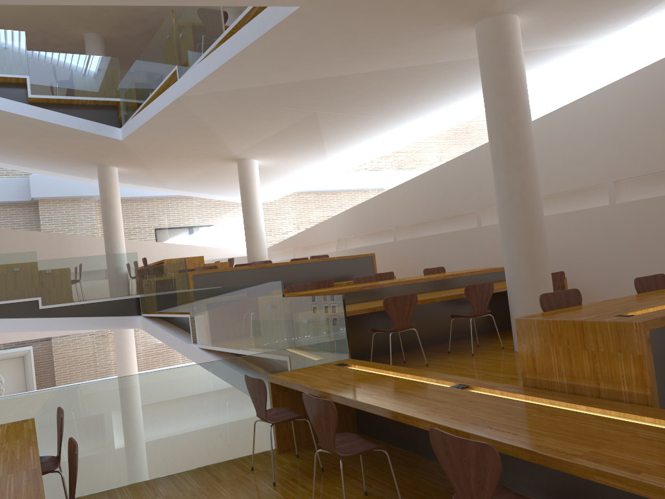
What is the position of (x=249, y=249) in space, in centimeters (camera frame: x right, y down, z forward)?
(-171, 1, 1180)

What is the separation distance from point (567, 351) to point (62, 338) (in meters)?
13.5

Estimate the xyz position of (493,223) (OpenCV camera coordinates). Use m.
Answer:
(2.41, -0.39, 8.64)

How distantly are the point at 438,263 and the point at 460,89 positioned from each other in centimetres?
288

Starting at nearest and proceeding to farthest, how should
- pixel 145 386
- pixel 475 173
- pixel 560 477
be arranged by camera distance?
pixel 560 477
pixel 145 386
pixel 475 173

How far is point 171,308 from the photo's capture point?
8867 millimetres

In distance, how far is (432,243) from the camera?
9582mm

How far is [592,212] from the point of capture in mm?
6905

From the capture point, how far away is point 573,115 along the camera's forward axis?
23.1 ft

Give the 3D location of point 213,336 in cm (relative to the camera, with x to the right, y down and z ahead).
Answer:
(-155, 114, 751)

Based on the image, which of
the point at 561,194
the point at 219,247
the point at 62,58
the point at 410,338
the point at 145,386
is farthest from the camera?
the point at 219,247

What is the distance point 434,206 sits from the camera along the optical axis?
31.0ft

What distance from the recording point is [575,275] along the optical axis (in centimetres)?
719

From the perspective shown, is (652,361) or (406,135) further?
(406,135)

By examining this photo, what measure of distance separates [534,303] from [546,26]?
9.46ft

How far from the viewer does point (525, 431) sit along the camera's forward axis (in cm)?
242

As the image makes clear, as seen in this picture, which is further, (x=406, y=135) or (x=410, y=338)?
(x=406, y=135)

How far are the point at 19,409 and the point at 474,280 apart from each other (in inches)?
199

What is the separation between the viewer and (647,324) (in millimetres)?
2605

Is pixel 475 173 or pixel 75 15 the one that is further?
pixel 75 15

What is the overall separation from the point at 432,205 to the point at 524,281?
4163 millimetres

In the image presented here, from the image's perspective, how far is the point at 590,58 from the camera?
271 inches

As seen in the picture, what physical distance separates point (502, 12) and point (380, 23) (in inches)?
45.9
